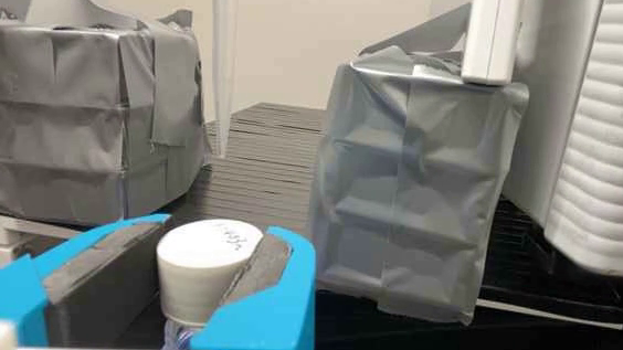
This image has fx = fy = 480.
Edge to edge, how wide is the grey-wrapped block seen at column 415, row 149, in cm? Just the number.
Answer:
8.3
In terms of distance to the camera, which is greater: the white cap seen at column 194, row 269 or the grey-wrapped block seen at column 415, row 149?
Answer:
grey-wrapped block
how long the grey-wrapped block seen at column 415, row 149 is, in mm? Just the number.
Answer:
160
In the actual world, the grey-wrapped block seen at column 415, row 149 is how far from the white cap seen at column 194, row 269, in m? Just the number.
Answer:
0.132
